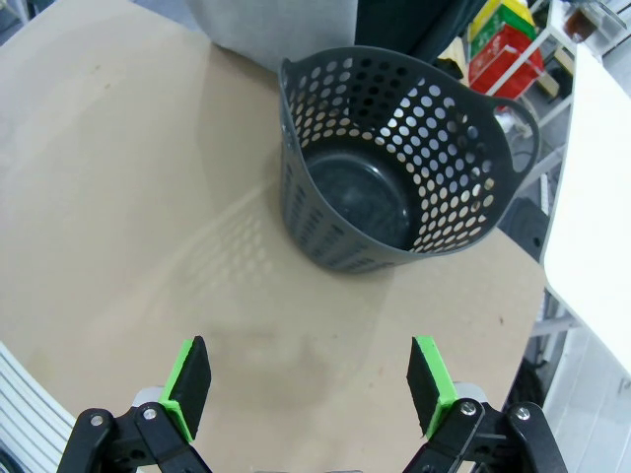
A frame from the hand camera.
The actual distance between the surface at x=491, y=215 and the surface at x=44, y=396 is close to 572 millimeters.
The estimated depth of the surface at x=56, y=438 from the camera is 322 millimeters.
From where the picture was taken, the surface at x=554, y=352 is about 1481 millimeters away.
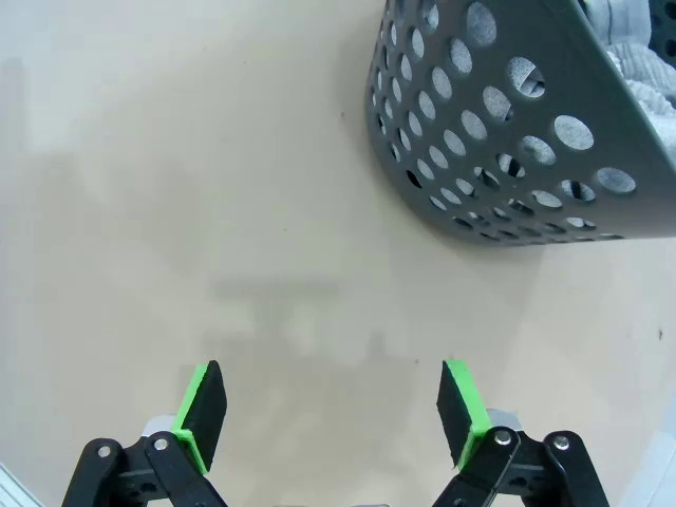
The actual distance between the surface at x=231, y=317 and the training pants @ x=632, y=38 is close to 325 millimeters.
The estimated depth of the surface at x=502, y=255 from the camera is 273 millimeters.
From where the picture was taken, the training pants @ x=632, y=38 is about 166 millimeters away.
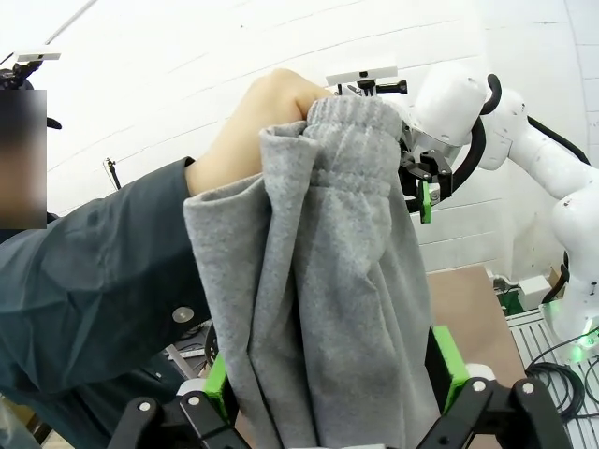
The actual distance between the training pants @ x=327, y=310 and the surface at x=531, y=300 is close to 1693 millimeters.
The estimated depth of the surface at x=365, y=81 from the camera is 335 millimeters.
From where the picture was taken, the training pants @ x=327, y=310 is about 112 millimeters away.
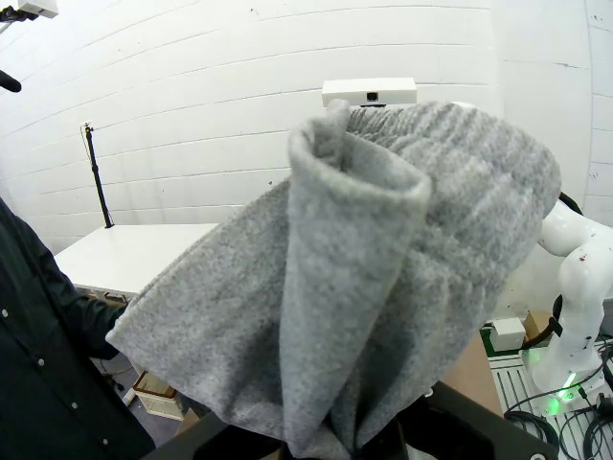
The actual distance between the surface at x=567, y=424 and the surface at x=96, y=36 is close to 2612 millimeters.
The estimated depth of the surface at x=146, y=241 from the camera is 1388 millimeters.
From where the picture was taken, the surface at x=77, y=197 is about 1952 millimeters away.
